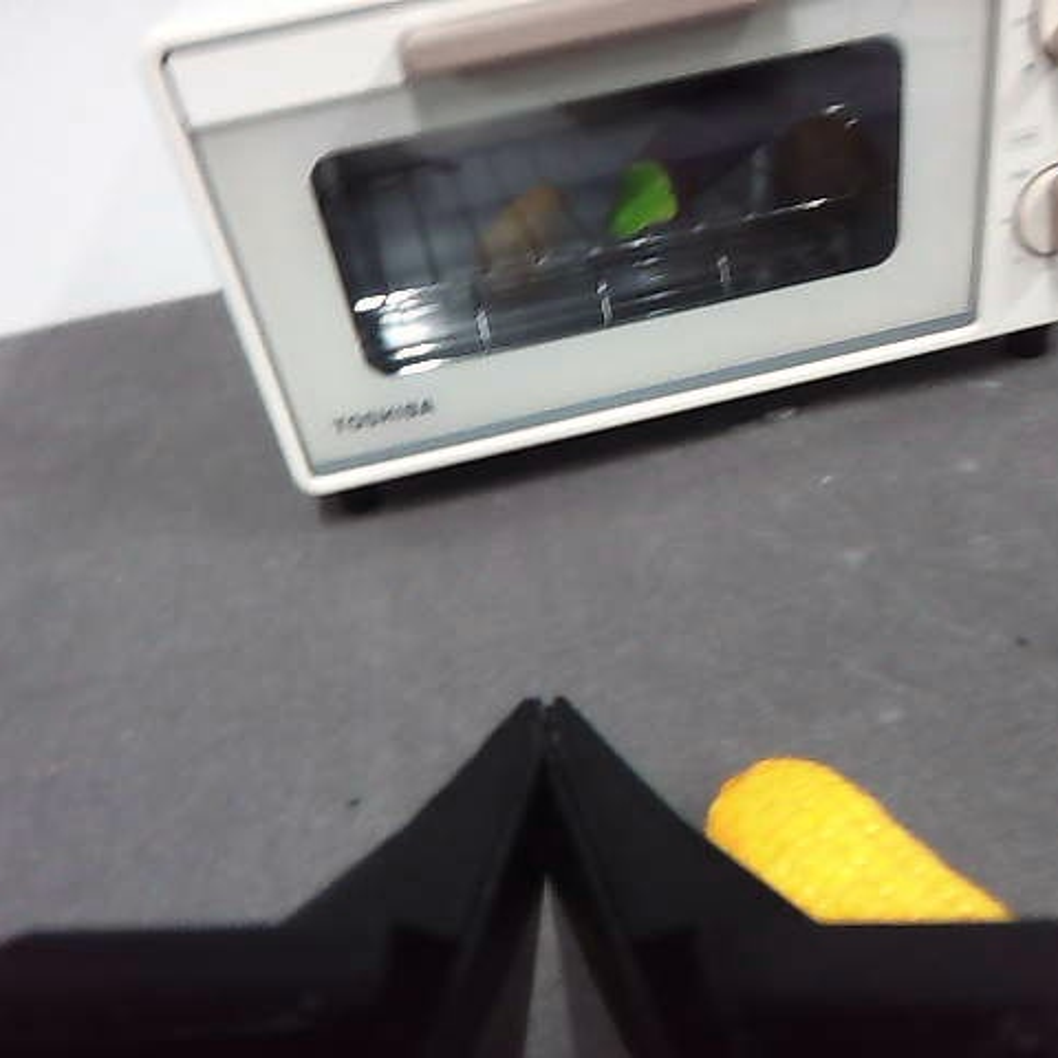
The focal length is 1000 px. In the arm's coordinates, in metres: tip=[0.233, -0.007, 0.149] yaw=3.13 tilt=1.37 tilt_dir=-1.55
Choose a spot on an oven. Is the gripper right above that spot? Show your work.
Oven: at (651, 327)
Going straight down, the gripper lands: below the image
Offset right in the image ≈ 0.035 m
Offset up in the image ≈ 0.307 m
Image right, in the arm's axes = (cos(yaw), sin(yaw)) = (cos(3.13), sin(3.13)) = (-1.000, 0.012)
Image up, in the arm's axes = (-sin(yaw), cos(yaw)) = (-0.012, -1.000)
Move = offset right * image right + offset up * image up = 0.035 * (-1.000, 0.012) + 0.307 * (-0.012, -1.000) = (-0.039, -0.307) m
Goal = tip + move = (0.233, -0.007) + (-0.039, -0.307) = (0.194, -0.314) m
Length of the move = sqrt((-0.039)^2 + (-0.307)^2) = 0.309 m
Lined up (within 0.02 m)? 0.309 >= 0.02, so no
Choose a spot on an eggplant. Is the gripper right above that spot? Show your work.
Eggplant: at (642, 201)
Going straight down, the gripper lands: below the image
Offset right in the image ≈ 0.037 m
Offset up in the image ≈ 0.316 m
Image right, in the arm's axes = (cos(yaw), sin(yaw)) = (cos(3.13), sin(3.13)) = (-1.000, 0.012)
Image up, in the arm's axes = (-sin(yaw), cos(yaw)) = (-0.012, -1.000)
Move = offset right * image right + offset up * image up = 0.037 * (-1.000, 0.012) + 0.316 * (-0.012, -1.000) = (-0.041, -0.316) m
Goal = tip + move = (0.233, -0.007) + (-0.041, -0.316) = (0.192, -0.323) m
Length of the move = sqrt((-0.041)^2 + (-0.316)^2) = 0.319 m
Lined up (within 0.02 m)? 0.319 >= 0.02, so no
